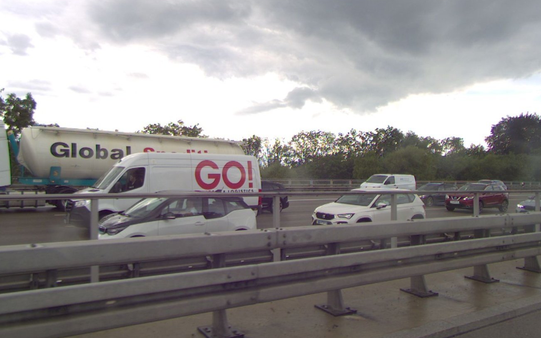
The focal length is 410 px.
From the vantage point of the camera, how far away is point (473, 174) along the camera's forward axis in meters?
77.5

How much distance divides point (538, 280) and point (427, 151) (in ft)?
252

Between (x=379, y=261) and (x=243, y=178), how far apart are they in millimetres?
11017

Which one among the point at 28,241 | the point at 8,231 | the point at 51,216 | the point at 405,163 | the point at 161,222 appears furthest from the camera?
the point at 405,163

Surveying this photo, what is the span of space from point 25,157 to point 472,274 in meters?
18.8

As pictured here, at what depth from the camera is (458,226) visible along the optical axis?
5.50 m

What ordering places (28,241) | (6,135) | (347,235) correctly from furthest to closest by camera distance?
(6,135) > (28,241) > (347,235)

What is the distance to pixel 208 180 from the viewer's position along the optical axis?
14298 millimetres

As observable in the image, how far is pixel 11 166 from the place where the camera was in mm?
16926

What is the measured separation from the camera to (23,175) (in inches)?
739

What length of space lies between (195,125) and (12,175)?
125 feet

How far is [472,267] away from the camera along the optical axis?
18.9 feet

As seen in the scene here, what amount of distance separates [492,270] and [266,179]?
10128mm

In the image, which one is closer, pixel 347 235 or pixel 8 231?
pixel 347 235

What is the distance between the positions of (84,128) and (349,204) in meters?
13.2

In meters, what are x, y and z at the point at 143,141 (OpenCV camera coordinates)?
(-6.55, -1.36, 20.53)

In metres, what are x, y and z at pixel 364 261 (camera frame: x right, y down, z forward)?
(0.92, 0.88, 4.18)

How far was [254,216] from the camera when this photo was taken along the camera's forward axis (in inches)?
405

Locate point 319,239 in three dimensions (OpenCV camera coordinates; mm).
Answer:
(468, 662, 4086)

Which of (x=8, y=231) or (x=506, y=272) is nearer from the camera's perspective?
(x=506, y=272)

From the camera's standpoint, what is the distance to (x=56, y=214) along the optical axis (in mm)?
15671

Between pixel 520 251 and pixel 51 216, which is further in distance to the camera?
pixel 51 216

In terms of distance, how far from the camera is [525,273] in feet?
20.1
